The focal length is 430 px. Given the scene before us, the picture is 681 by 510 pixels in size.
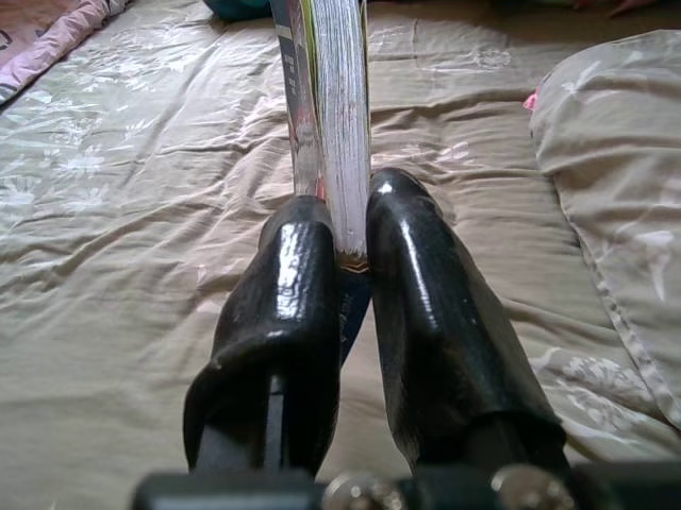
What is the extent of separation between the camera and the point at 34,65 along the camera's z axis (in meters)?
0.86

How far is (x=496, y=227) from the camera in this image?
1.489 feet

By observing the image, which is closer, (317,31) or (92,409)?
(317,31)

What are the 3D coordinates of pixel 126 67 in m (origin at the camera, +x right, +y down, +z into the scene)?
(-0.434, -0.377, 0.866)

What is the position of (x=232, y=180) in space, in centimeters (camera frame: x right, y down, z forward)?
(-14.1, -9.4, 56.5)

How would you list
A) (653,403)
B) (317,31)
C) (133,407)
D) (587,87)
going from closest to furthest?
(317,31) < (653,403) < (133,407) < (587,87)

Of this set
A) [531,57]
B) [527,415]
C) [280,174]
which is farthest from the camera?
[531,57]

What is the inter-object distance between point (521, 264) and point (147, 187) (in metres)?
0.48

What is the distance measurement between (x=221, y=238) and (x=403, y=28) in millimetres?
601

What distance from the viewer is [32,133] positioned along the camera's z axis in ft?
2.37

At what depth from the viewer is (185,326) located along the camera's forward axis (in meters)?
0.41

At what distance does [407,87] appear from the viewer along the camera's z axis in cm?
67.8

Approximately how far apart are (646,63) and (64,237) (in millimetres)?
687

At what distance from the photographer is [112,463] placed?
32.7 centimetres

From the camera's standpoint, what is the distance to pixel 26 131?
0.73 metres

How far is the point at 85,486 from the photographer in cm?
31.8

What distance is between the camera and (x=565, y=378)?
321mm

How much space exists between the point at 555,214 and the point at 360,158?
42.7 centimetres

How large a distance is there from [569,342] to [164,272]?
399 mm

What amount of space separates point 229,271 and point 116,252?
151mm

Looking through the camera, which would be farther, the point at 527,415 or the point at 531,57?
the point at 531,57

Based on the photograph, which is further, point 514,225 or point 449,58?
point 449,58

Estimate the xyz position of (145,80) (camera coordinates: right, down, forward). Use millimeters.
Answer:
(-373, -331, 818)
